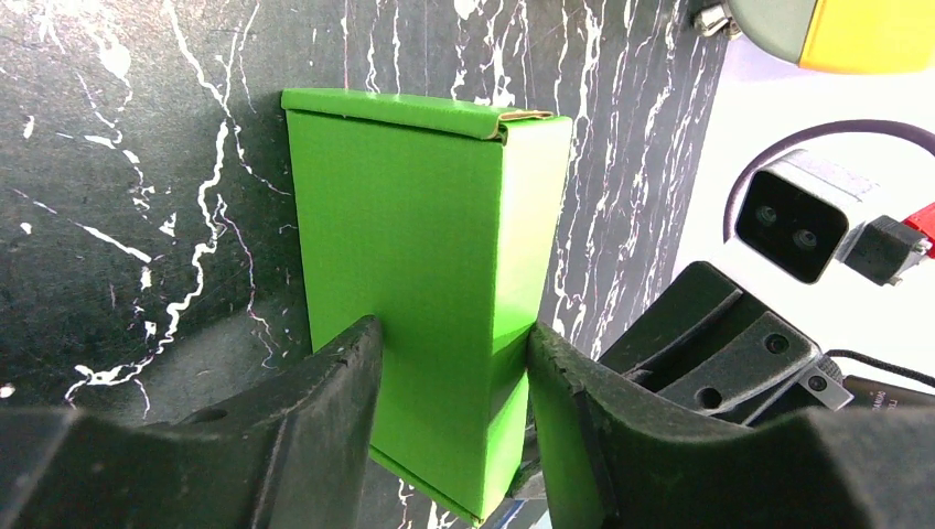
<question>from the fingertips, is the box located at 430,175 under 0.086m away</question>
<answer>Yep</answer>
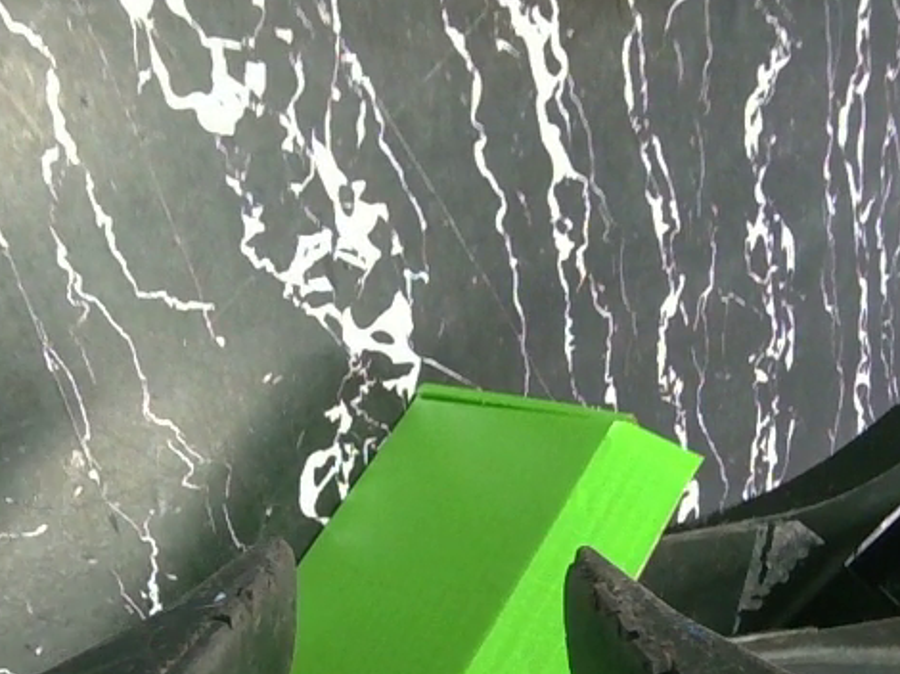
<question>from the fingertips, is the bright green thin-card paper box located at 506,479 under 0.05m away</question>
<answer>Nope</answer>
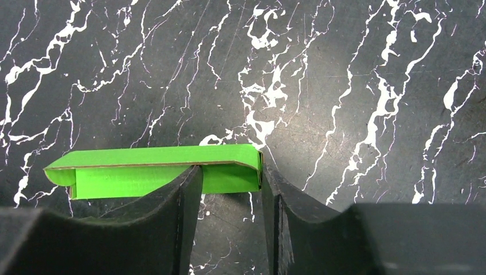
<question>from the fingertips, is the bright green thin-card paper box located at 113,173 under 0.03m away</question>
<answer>Nope</answer>
